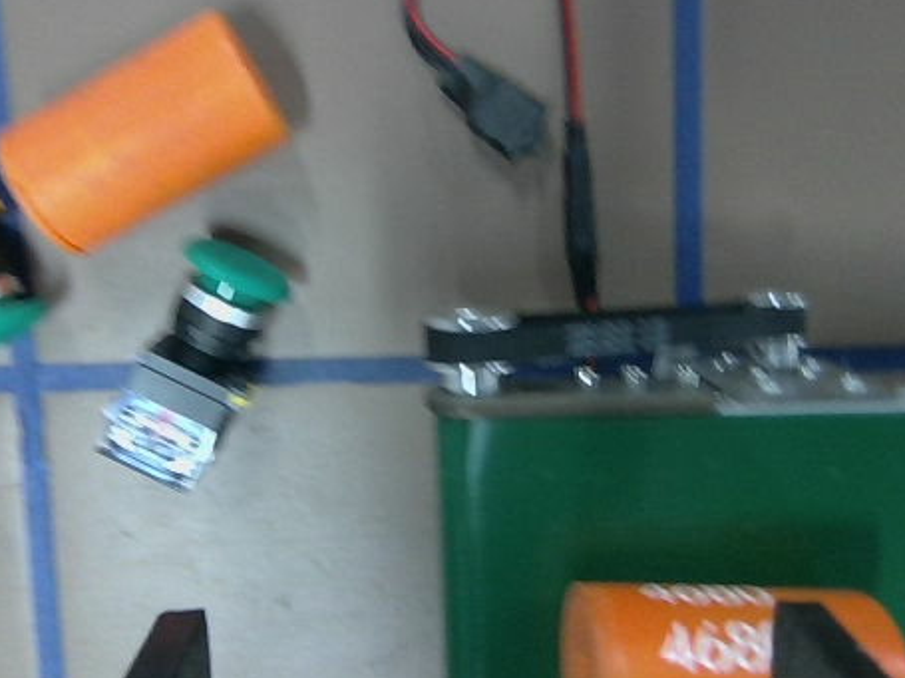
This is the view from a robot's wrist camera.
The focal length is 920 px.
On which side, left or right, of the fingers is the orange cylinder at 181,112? Left, I think.
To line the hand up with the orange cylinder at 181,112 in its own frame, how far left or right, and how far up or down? The gripper should go 3.2 in left and 3.9 in up.
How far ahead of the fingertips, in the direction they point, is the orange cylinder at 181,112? Approx. 5.0 in.
